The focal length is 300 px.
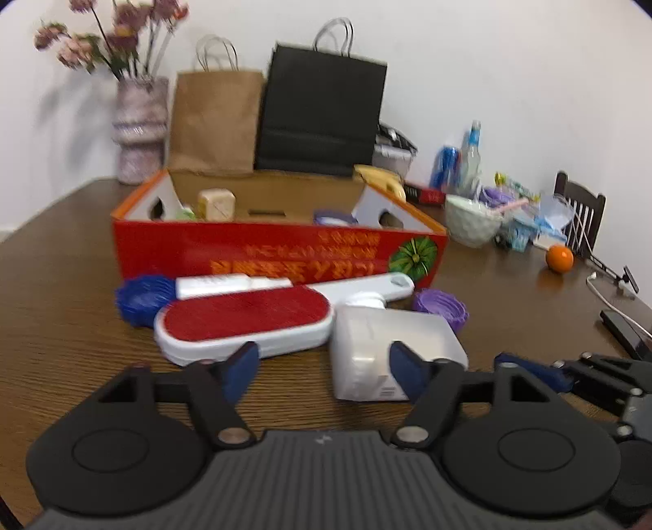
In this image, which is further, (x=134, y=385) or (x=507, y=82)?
(x=507, y=82)

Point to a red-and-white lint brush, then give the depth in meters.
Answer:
(245, 322), 0.199 meters

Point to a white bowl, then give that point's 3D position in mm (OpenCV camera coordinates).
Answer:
(473, 220), at (259, -91, 482)

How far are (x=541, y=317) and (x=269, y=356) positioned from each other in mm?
348

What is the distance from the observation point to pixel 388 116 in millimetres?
722

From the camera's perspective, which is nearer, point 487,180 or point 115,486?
point 115,486

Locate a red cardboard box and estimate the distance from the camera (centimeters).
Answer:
[253, 255], 25.6 centimeters

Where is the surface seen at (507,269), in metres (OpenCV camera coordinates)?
(0.313, -0.005, 0.456)

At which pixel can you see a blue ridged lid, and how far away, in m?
(143, 297), 0.208 m

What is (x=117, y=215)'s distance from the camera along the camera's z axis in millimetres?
213

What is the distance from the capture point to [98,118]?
54.1cm

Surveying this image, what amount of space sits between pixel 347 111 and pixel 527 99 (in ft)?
2.308

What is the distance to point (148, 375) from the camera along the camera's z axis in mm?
81

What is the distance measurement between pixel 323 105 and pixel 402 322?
54.2 centimetres

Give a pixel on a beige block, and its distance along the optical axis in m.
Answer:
(216, 204), 0.398 m

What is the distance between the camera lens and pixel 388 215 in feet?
1.398

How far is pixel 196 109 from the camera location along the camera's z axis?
569 mm

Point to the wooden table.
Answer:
(61, 310)

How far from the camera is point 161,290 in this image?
8.58 inches

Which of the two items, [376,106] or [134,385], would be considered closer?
[134,385]

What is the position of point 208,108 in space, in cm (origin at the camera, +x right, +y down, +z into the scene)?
(-25.9, -36.5, 57.0)

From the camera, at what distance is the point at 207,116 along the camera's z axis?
57.6 cm

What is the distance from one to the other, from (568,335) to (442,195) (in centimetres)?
54.8
